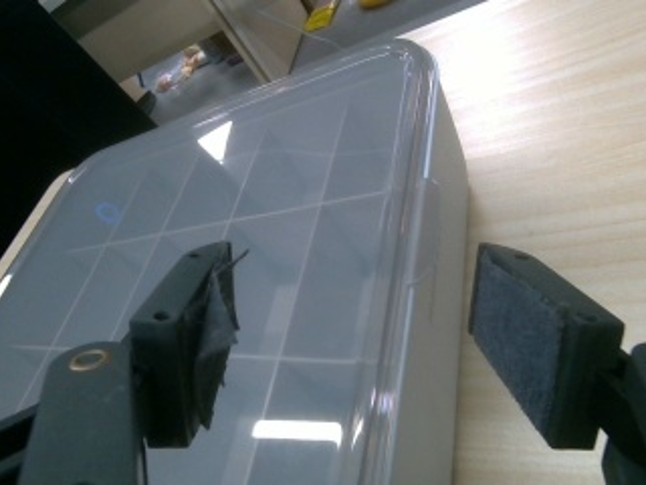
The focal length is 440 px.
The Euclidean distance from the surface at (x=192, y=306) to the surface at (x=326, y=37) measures 1753mm.
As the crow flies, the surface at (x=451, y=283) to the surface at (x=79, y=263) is 270mm.
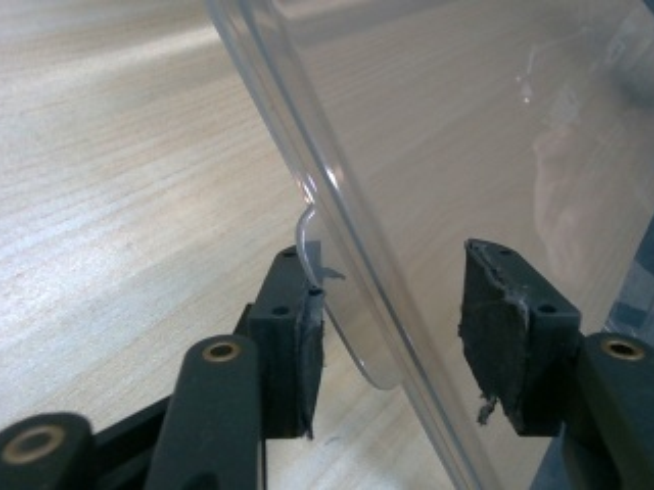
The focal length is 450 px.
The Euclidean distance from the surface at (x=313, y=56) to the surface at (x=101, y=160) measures 84mm.
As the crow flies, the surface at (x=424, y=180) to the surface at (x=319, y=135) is 46mm.
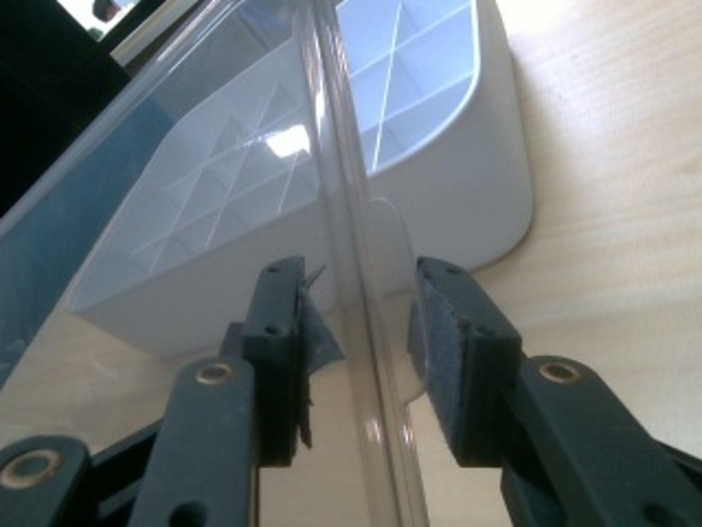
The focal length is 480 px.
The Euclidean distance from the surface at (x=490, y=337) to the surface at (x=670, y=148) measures 196mm.
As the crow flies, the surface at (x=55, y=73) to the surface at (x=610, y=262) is 1749mm.
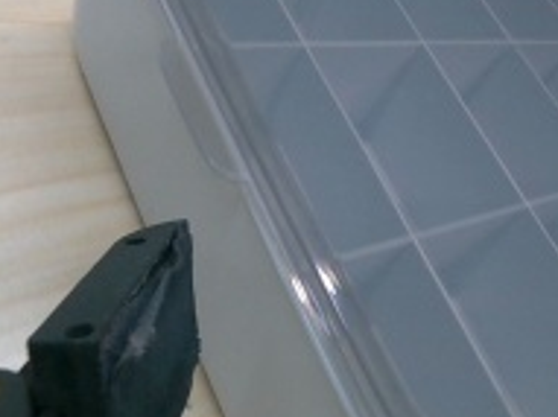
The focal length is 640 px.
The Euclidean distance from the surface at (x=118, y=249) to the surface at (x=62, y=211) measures 137mm.
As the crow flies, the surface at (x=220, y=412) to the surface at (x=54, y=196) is 90mm.
